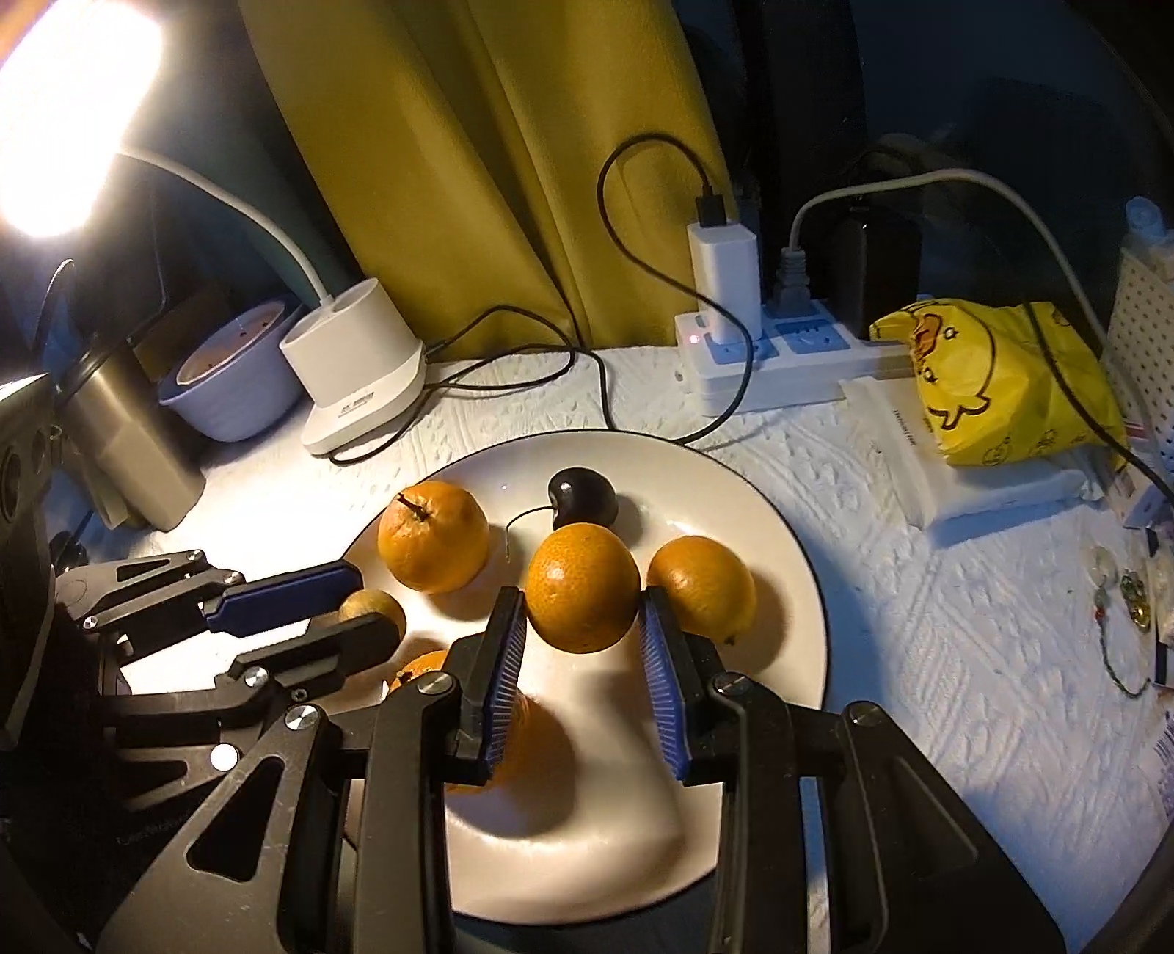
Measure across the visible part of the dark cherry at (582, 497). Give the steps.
True size ≈ 2.5 cm
Edge pixels: (550, 499), (616, 496)
Size in pixels = sqrt((616 - 550)^2 + (499 - 496)^2) = 66 px
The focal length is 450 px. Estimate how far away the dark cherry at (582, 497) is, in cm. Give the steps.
Distance = focal length * true size / size in pixels = 450 * 2.5 / 66 = 17.0 cm
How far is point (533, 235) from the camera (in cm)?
24.6
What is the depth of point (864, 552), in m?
0.147
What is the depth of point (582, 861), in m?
0.092
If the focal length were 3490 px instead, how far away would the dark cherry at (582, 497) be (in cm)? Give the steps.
Distance = focal length * true size / size in pixels = 3490 * 2.5 / 66 = 132.2 cm
